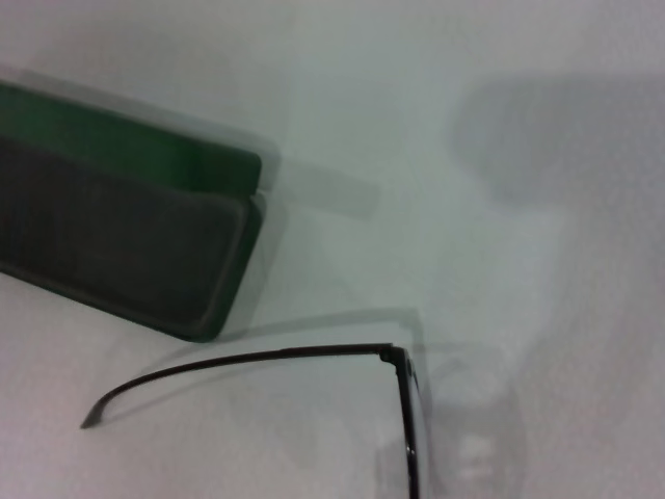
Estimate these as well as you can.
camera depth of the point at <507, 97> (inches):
10.8
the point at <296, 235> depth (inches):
11.1
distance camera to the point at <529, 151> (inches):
10.6
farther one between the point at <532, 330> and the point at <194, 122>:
point at <194, 122>
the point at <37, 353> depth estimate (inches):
11.5
